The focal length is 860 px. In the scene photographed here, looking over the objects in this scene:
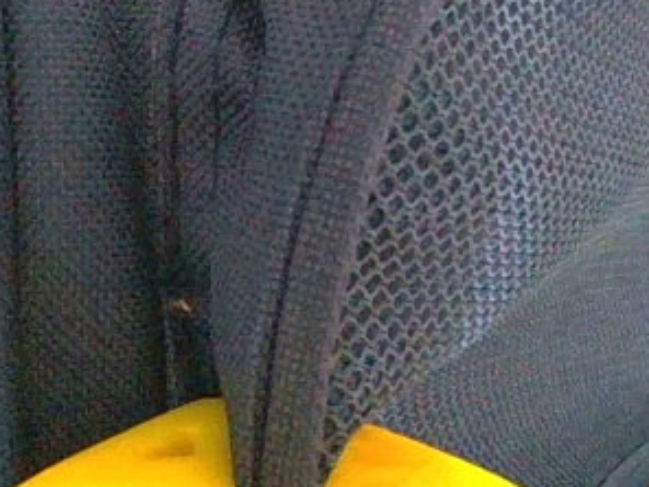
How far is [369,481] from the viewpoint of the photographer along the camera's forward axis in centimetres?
7.7

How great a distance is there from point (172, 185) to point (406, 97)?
0.035 m

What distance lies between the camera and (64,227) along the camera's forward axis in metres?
0.093

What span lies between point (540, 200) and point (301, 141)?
0.099ft

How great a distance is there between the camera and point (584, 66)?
0.099 meters

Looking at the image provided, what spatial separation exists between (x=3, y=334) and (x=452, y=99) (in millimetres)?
52

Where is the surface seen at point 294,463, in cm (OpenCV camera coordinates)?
(-0.3, 2.0, 7.8)

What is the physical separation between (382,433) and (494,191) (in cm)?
2.6

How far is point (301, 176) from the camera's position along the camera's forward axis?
0.077 metres

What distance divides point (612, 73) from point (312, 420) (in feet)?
0.194

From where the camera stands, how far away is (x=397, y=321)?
8.2cm

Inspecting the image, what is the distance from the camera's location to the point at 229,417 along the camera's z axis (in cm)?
8.0

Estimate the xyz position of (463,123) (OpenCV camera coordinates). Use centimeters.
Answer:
(1.3, -1.2, 8.3)

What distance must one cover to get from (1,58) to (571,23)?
0.062 meters

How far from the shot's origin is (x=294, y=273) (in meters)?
0.076

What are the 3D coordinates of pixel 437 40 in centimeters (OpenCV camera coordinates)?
(1.0, -1.9, 7.9)

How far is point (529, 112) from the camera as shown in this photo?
0.091 meters

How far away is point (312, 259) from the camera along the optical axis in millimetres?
76
